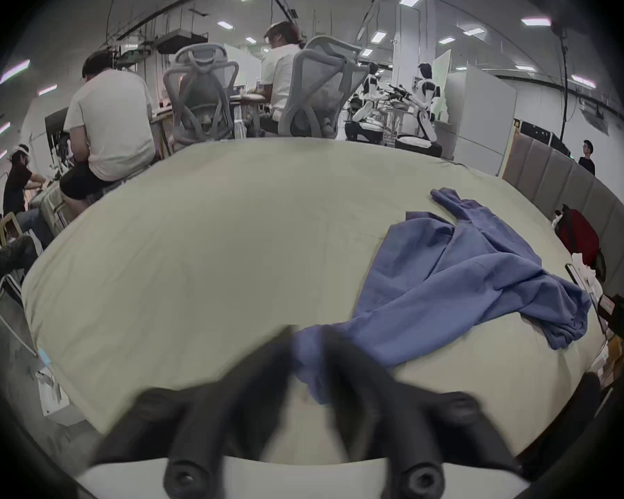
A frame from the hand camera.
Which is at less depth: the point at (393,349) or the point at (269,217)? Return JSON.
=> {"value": "point at (393,349)"}
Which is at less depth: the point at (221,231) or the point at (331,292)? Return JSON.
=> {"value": "point at (331,292)"}
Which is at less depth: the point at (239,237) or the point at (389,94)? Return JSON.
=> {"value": "point at (239,237)"}
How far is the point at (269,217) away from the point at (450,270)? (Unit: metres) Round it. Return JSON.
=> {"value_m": 0.28}
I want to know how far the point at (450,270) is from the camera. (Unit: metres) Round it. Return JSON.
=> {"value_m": 0.19}
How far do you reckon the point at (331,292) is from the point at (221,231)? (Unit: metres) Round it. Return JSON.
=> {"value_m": 0.20}
